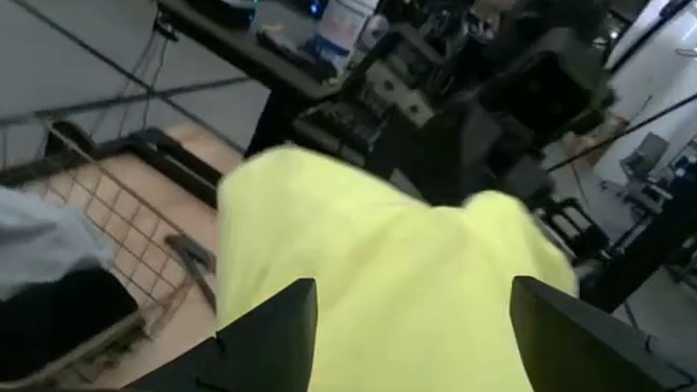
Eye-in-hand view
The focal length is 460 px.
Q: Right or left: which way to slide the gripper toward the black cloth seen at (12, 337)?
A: left
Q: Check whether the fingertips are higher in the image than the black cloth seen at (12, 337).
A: yes
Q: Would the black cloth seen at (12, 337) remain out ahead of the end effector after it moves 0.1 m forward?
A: yes
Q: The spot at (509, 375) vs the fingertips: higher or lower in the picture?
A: lower
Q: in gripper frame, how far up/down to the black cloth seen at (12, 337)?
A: down 0.160 m
